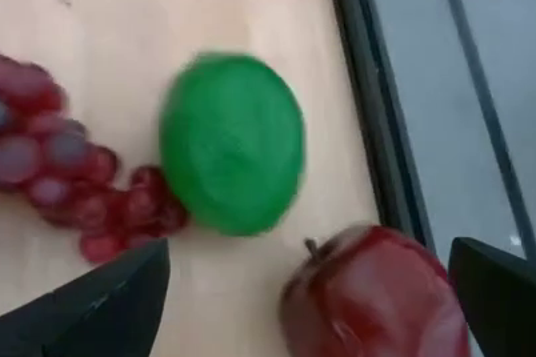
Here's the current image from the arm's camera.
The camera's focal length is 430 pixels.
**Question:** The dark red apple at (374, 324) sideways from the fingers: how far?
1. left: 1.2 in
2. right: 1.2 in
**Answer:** 2.

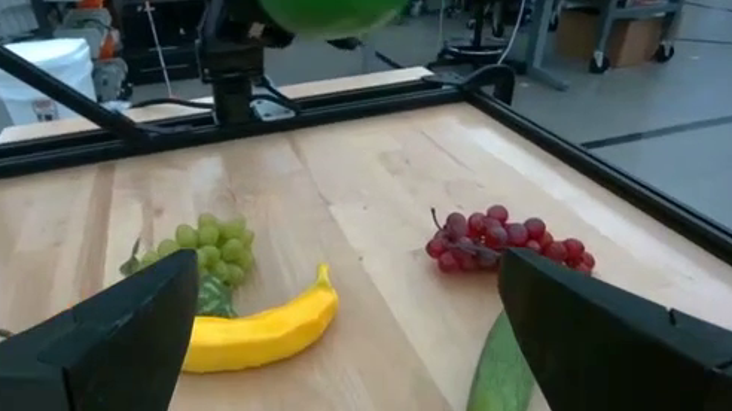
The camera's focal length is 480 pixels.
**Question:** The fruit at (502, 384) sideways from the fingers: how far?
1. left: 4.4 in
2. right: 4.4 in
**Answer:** 2.

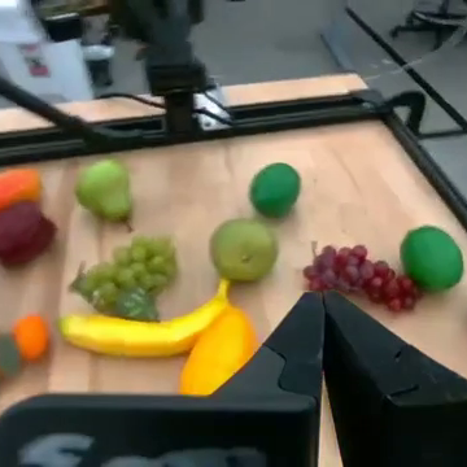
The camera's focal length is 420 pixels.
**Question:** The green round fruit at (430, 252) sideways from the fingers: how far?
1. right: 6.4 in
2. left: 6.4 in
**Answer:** 1.

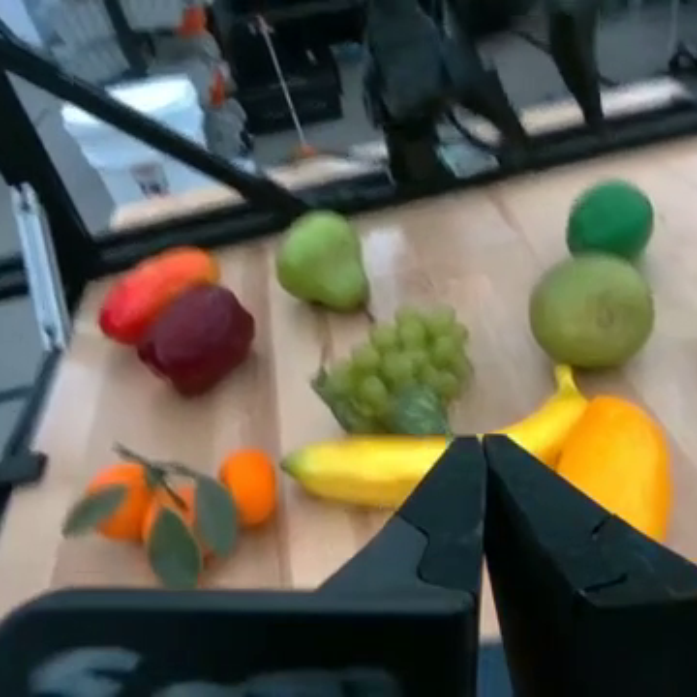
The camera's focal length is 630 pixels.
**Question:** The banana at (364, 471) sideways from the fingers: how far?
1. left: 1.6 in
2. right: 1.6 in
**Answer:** 1.

